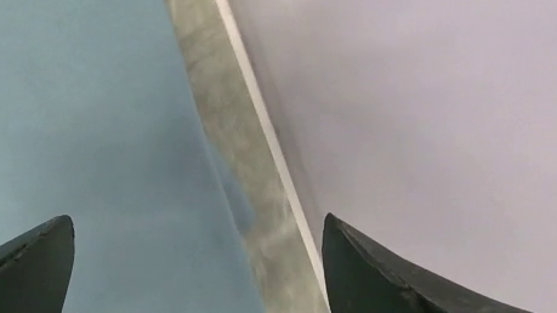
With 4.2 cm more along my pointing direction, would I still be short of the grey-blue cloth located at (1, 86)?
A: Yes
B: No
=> A: Yes
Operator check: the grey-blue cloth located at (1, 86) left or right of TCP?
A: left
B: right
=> A: left
